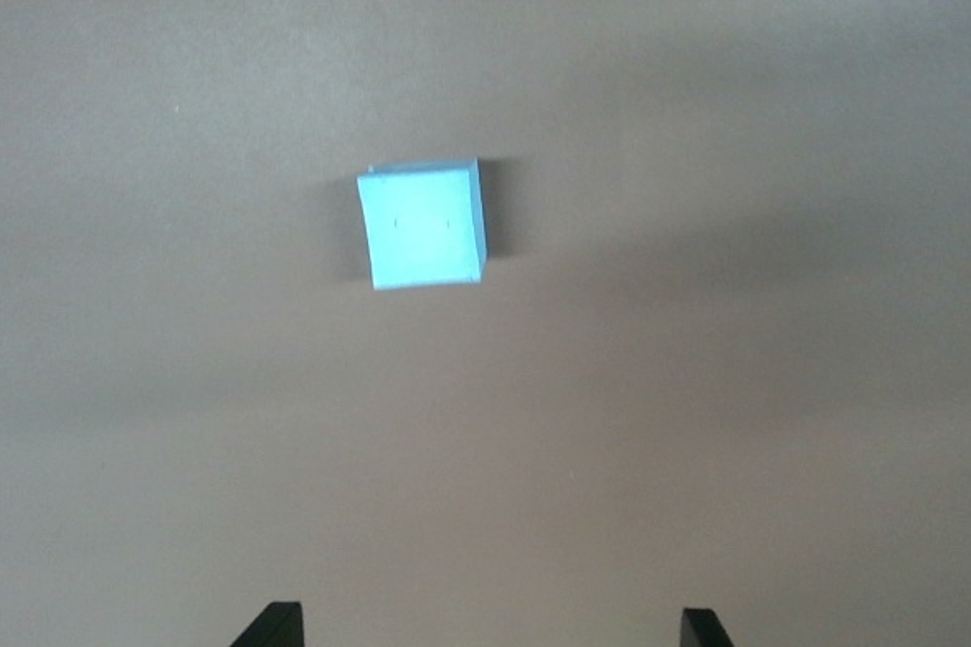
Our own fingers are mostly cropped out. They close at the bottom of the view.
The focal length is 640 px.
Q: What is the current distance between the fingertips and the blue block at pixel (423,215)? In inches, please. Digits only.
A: 9.5
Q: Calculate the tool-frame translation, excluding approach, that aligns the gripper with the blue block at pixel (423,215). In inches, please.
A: left 1.9 / up 5.7
